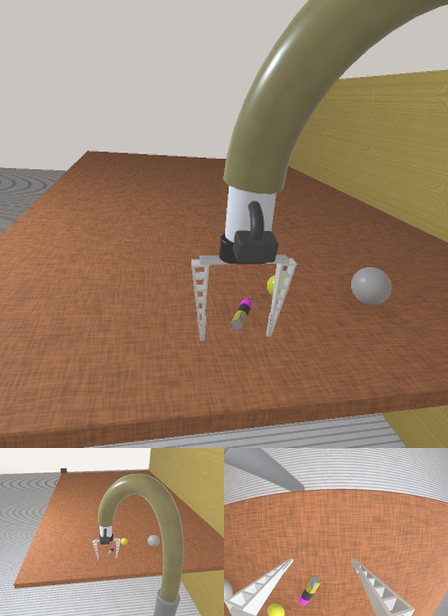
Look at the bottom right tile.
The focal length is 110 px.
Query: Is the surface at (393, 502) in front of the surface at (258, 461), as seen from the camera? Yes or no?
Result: yes
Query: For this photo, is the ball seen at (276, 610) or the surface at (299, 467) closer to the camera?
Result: ball seen at (276, 610)
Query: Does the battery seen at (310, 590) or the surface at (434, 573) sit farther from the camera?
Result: surface at (434, 573)
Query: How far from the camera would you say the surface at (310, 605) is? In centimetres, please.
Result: 19.8
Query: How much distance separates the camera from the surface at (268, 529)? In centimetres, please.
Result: 16.5
